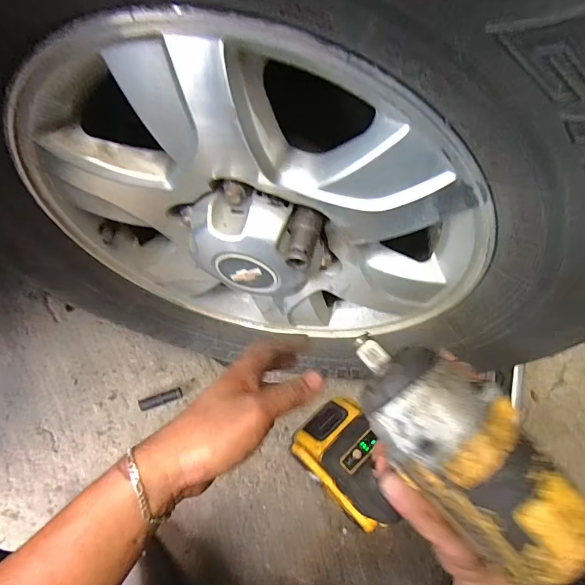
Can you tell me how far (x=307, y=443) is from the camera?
1.144ft

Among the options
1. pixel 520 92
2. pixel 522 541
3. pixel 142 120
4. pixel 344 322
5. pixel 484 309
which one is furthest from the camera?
pixel 344 322

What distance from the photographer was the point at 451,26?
18.2 centimetres

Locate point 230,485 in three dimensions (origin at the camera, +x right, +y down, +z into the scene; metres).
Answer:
(-0.109, 0.346, 0.698)

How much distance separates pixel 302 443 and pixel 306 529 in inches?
16.15

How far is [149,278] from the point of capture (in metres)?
0.55

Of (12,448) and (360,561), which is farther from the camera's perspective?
(12,448)

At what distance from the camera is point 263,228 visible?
36.5cm

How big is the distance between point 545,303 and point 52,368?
0.84 m

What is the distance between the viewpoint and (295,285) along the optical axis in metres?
0.41

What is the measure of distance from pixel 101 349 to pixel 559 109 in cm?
82.7

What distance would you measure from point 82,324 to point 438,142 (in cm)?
78.6

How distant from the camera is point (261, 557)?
0.64m

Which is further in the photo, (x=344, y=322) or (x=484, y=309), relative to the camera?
(x=344, y=322)

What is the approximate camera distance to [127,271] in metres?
0.53

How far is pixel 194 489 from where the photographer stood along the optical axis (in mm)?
267

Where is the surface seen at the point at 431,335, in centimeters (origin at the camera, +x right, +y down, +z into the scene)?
(16.8, 5.5, 48.9)

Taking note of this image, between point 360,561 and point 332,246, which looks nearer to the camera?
point 332,246

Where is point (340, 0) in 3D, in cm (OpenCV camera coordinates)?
(2.1, -12.2, 19.1)

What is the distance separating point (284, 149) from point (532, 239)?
0.647 feet

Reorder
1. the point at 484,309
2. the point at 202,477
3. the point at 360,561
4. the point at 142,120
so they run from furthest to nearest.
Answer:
the point at 360,561
the point at 484,309
the point at 142,120
the point at 202,477

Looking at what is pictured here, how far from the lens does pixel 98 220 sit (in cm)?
47.4

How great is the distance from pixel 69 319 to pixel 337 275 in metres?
0.65
